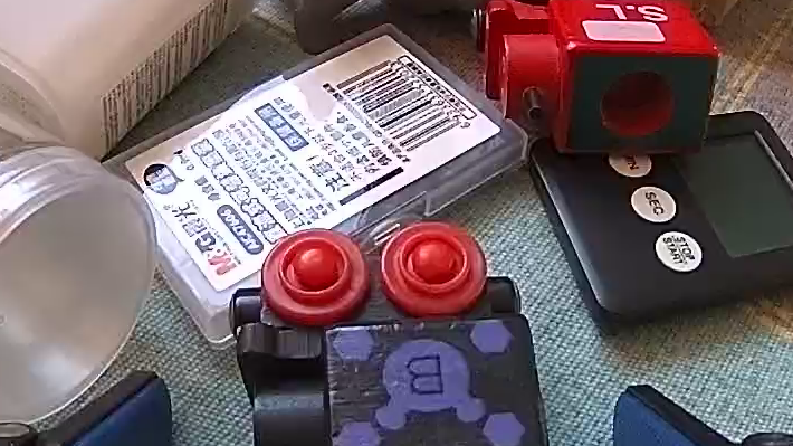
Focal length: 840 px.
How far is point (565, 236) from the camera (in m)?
0.183
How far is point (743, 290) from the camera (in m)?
0.172
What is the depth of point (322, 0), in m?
0.213
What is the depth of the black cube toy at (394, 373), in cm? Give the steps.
Physical size ≈ 4.9 cm
Edge pixels: (249, 393), (534, 355)
Size in pixels = √((534 − 249)² + (393 − 355)²) = 288 px
Distance from the camera = focal length × physical size / size in pixels = 840 × 4.9 / 288 = 14.3 cm
